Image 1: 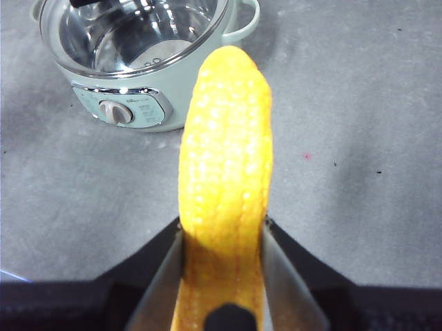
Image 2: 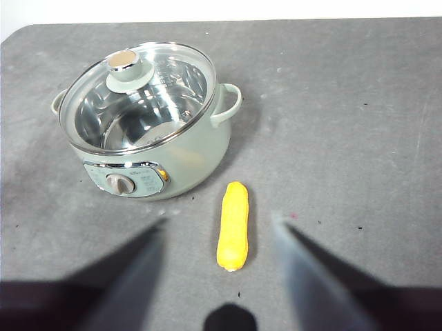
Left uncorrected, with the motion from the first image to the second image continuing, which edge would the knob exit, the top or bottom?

bottom

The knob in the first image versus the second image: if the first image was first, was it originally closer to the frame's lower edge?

no

